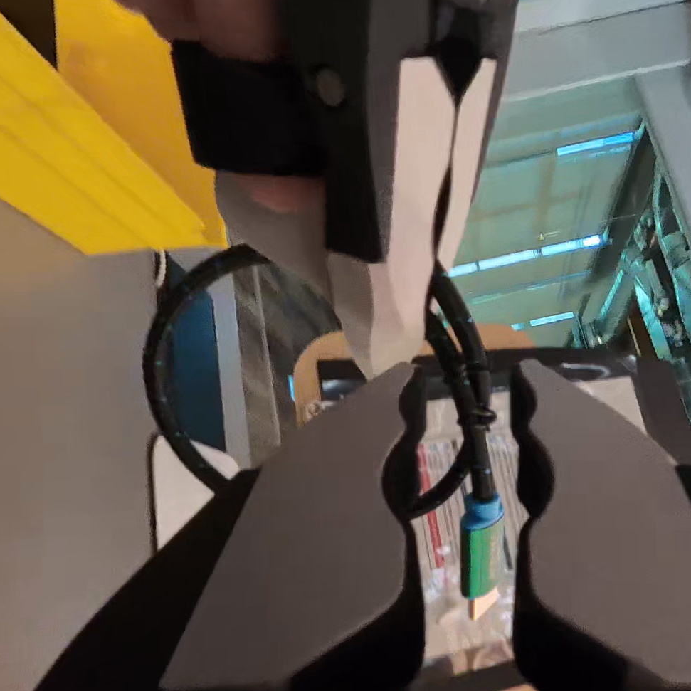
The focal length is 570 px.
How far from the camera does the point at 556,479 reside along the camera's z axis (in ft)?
0.281

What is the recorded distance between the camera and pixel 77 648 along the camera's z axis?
0.240 feet

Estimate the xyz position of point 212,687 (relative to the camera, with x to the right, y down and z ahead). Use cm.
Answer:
(-1.4, 3.8, 6.5)

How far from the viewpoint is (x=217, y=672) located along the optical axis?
6.6 centimetres

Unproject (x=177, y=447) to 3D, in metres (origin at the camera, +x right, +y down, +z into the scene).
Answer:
(-0.054, 0.036, 0.211)

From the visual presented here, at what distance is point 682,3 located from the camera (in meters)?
3.191

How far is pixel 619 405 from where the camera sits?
0.502 metres

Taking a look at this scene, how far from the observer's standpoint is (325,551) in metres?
0.080

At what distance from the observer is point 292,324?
4.062m

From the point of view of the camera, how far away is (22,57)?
1.031ft

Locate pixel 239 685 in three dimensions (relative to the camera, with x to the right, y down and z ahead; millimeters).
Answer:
(-11, 38, 64)

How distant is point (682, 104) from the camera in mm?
3115
